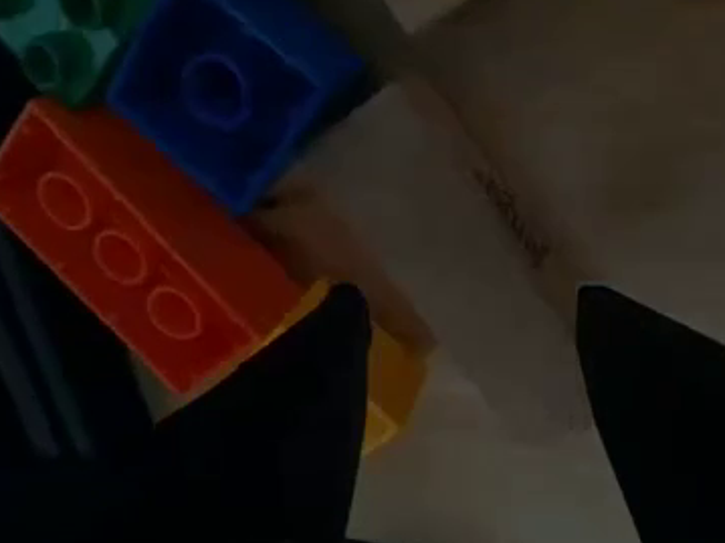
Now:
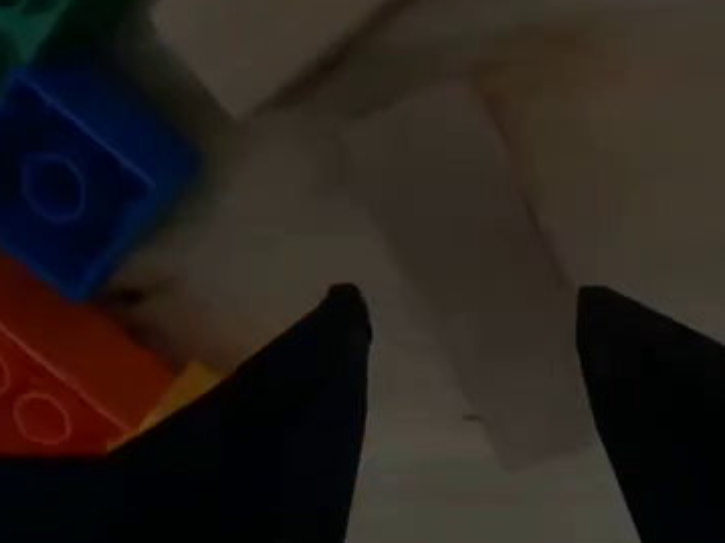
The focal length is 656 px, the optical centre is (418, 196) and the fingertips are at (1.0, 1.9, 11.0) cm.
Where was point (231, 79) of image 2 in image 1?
out of view
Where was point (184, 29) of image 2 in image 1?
out of view
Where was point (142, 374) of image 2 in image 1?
[275, 285]
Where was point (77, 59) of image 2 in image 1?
out of view
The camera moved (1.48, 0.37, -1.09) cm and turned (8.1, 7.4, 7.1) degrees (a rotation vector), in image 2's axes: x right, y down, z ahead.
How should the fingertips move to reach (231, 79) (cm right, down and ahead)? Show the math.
In image 1: out of view, so can't triangulate
Depth by eye ≈ 11.6 cm
Right of the camera = (x − centre x) × depth / focal length = (231 − 418) × 11.6 / 656 = -3.3 cm
Down from the camera = (y − centre y) × depth / focal length = (79 − 196) × 11.6 / 656 = -2.1 cm
Offset = (right, down, depth) − fingertips = (-3.3, -2.1, 11.6) − (1.0, 1.9, 11.0) = (-4.3, -4.0, 0.6) cm
If I closed now, would that point be between the fingertips? no
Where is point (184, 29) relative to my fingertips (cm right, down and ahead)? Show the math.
In image 1: out of view, so can't triangulate
Depth by eye ≈ 11.4 cm
Right of the camera = (x − centre x) × depth / focal length = (184 − 418) × 11.4 / 656 = -4.1 cm
Down from the camera = (y − centre y) × depth / focal length = (29 − 196) × 11.4 / 656 = -2.9 cm
Offset = (right, down, depth) − fingertips = (-4.1, -2.9, 11.4) − (1.0, 1.9, 11.0) = (-5.1, -4.8, 0.4) cm
If I closed now, would that point be between the fingertips? no
